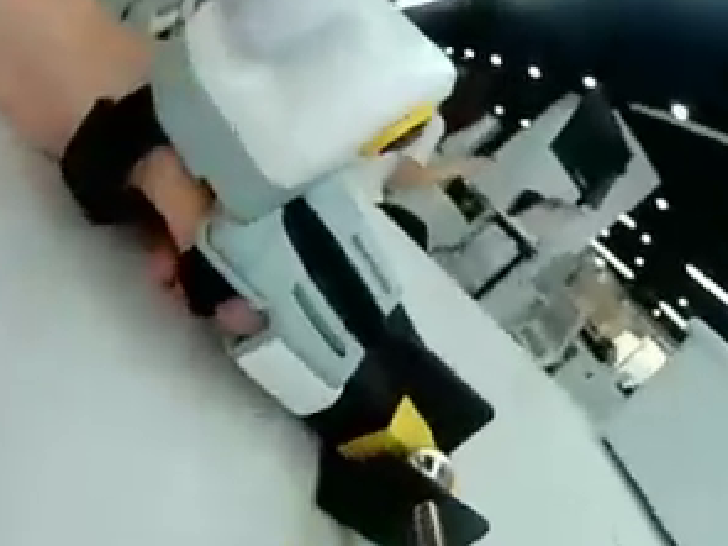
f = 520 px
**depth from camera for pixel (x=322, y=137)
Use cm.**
12.9 centimetres.

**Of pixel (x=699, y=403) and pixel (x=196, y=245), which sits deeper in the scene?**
Pixel (x=699, y=403).

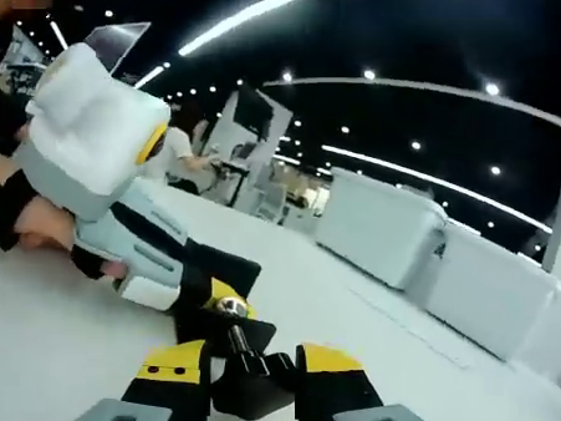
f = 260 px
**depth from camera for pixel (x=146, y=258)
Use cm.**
13.0 centimetres.

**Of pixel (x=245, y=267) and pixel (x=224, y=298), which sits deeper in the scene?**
Pixel (x=245, y=267).

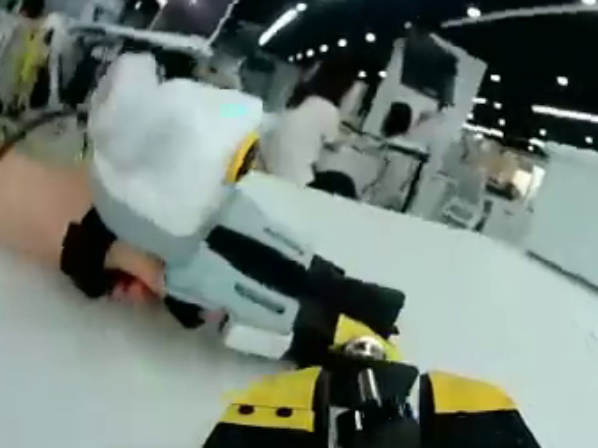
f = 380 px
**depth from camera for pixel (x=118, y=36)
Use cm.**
57.9 centimetres.

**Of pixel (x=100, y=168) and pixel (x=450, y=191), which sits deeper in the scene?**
Pixel (x=450, y=191).

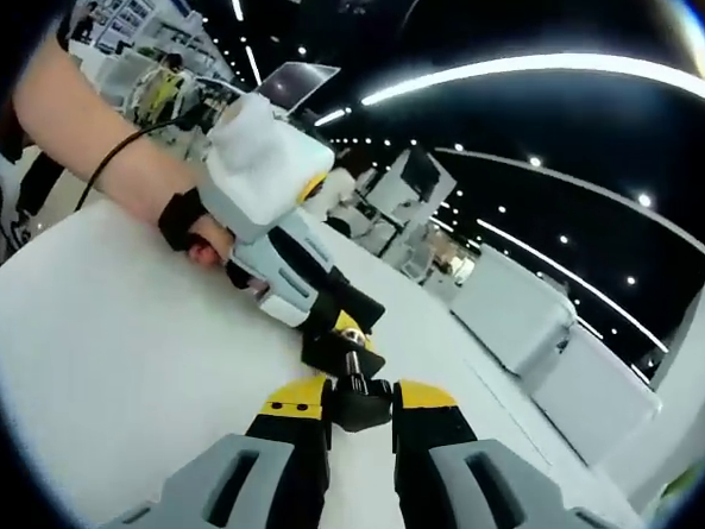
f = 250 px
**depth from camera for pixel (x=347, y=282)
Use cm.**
21.3 centimetres.

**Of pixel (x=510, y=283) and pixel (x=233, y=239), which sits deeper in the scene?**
Pixel (x=510, y=283).

